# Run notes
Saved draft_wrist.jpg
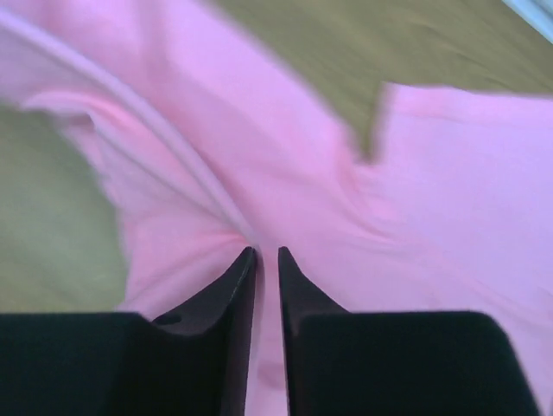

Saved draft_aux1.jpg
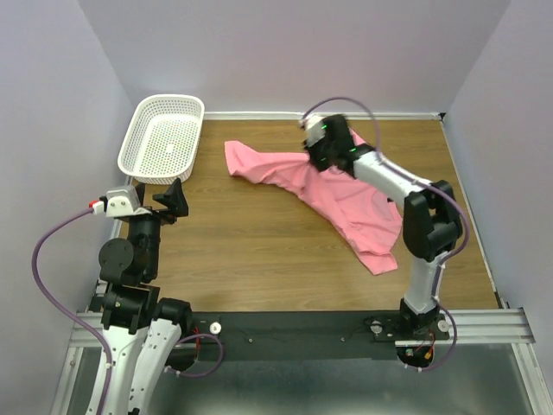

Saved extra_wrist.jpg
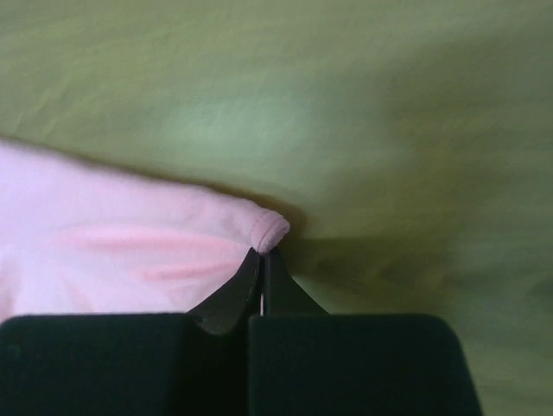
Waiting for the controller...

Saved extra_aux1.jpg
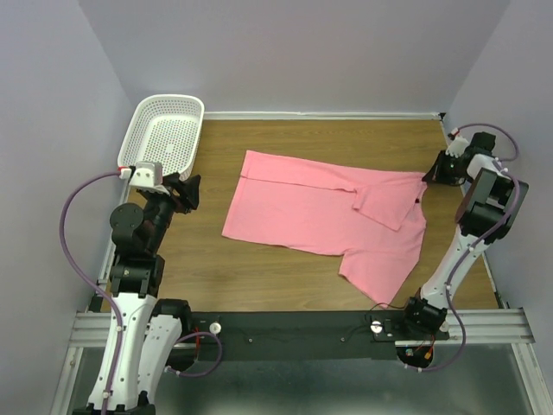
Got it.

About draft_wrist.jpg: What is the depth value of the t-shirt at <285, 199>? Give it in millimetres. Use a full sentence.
Seen from the camera, the t-shirt at <285, 199> lies at a depth of 233 millimeters.

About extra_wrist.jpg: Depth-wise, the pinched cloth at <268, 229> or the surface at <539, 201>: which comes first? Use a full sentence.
Between the pinched cloth at <268, 229> and the surface at <539, 201>, the one that comes first in depth is the surface at <539, 201>.

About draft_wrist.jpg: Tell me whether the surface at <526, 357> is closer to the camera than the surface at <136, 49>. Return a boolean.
False

